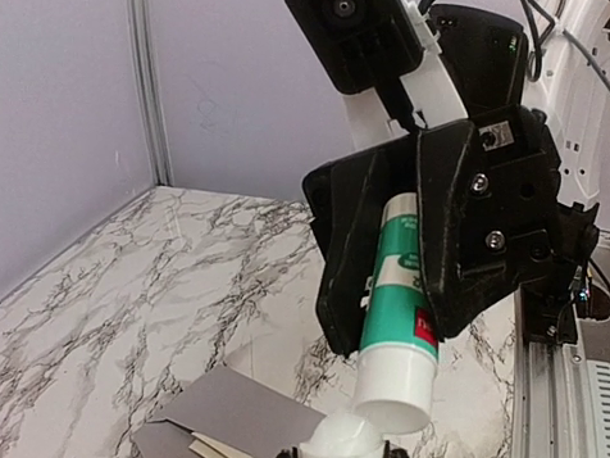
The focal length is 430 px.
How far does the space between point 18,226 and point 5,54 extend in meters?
0.279

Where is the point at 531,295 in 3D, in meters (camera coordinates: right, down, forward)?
(0.284, 0.083, 0.489)

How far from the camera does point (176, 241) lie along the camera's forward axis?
0.677m

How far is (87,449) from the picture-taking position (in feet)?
1.144

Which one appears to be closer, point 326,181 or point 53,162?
point 326,181

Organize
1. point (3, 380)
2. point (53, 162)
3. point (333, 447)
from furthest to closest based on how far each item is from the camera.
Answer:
1. point (53, 162)
2. point (3, 380)
3. point (333, 447)

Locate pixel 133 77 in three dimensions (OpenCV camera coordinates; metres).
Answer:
(-0.357, -0.313, 0.818)

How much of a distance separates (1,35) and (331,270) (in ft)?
2.320

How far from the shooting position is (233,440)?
36.0 cm

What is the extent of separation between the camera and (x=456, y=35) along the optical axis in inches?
8.19

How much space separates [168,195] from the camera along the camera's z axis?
839mm

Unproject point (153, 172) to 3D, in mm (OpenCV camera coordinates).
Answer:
(-339, -126, 922)

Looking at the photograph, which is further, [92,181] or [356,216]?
[92,181]

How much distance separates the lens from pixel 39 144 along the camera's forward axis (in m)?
0.636

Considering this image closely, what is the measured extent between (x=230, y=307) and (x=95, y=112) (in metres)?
0.490

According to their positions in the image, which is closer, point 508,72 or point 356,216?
point 356,216

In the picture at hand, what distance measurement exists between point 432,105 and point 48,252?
723 millimetres

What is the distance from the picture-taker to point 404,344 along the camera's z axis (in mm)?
92

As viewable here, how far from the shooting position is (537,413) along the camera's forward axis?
1.156 ft

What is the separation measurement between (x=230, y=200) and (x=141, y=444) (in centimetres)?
50.9

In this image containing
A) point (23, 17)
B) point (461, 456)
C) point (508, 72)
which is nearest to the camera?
point (508, 72)

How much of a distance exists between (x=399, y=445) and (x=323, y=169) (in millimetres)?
284

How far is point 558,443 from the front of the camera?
1.047 feet
